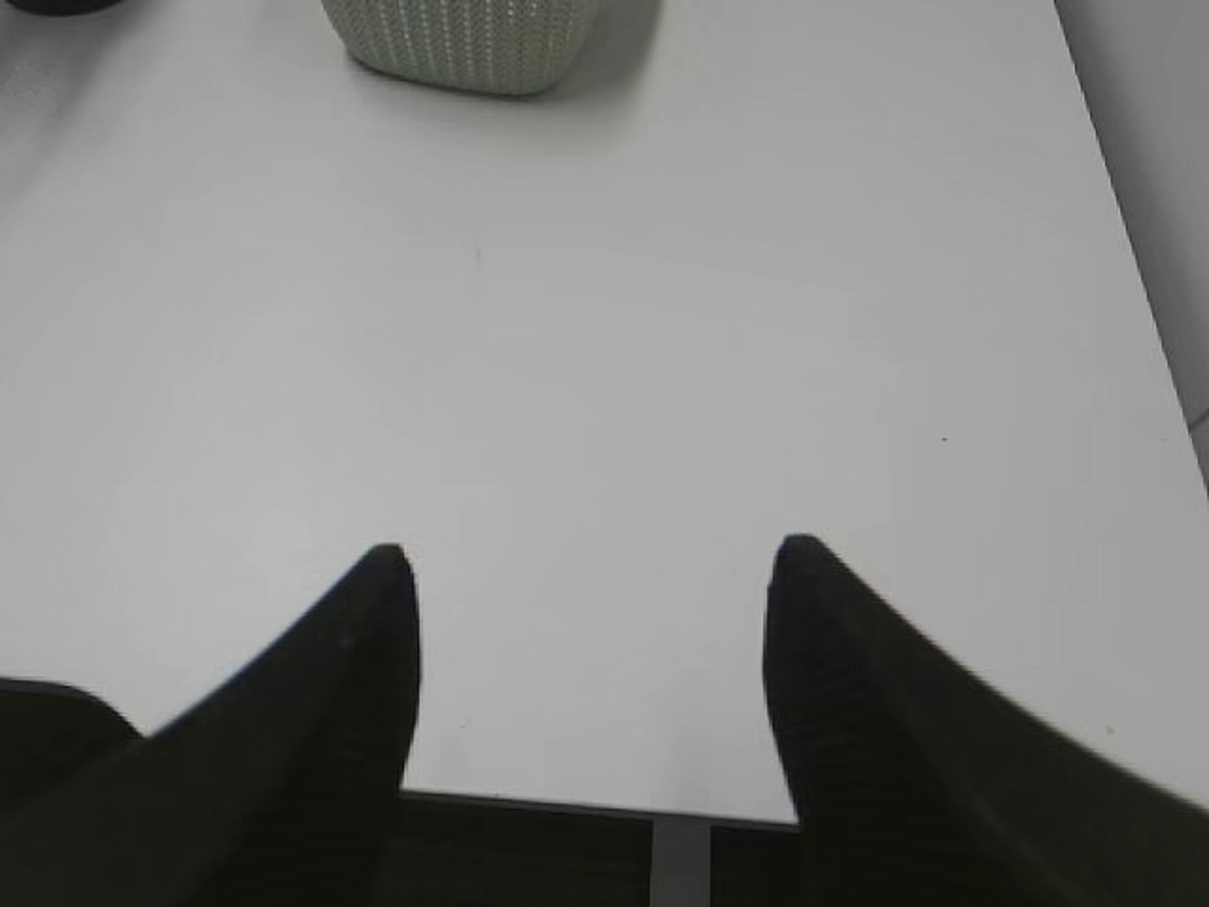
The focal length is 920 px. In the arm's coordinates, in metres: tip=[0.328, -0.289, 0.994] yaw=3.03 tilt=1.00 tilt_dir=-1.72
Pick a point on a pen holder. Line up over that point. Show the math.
Pen holder: at (476, 46)
Spot straight below the gripper: (551, 860)
Gap right in the image ≈ -0.043 m
Gap up in the image ≈ 0.348 m
Image right, in the arm's axes = (cos(yaw), sin(yaw)) = (cos(3.03), sin(3.03)) = (-0.994, 0.111)
Image up, in the arm's axes = (-sin(yaw), cos(yaw)) = (-0.111, -0.994)
Move = gap right · image right + gap up · image up = -0.043 · (-0.994, 0.111) + 0.348 · (-0.111, -0.994) = (0.004, -0.351) m
New position = tip + move = (0.328, -0.289) + (0.004, -0.351) = (0.332, -0.640) m
Distance to move = √(0.004² + (-0.351)²) = 0.351 m
Already lined up (within 0.02 m)? 0.351 ≥ 0.02, so no
